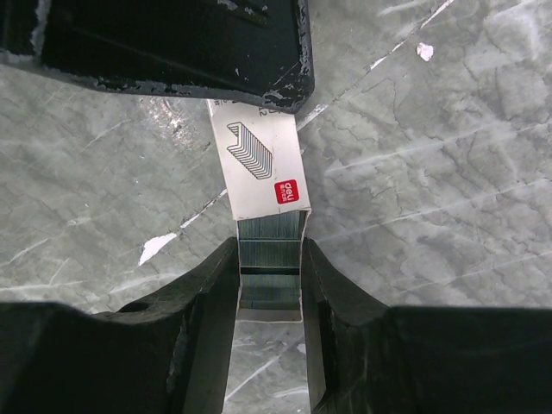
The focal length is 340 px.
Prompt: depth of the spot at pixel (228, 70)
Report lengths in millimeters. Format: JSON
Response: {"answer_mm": 91}

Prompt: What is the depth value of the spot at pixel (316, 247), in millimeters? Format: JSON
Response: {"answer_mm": 133}

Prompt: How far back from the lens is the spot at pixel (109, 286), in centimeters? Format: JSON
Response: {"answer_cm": 16.0}

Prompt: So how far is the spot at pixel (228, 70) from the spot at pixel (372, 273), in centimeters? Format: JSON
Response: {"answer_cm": 10.9}

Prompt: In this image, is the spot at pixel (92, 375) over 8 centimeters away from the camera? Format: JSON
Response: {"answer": false}

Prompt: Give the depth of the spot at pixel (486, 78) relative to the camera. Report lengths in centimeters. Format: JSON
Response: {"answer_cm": 13.3}

